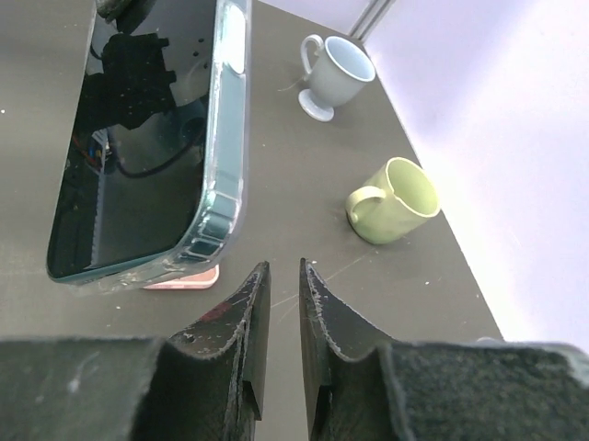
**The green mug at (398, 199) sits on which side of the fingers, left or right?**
right

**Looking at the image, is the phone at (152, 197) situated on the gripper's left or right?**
left

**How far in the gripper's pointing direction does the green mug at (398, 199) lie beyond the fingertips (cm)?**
20.3 cm

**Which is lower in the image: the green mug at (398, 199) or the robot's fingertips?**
the robot's fingertips

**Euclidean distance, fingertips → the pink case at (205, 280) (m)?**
0.204 m

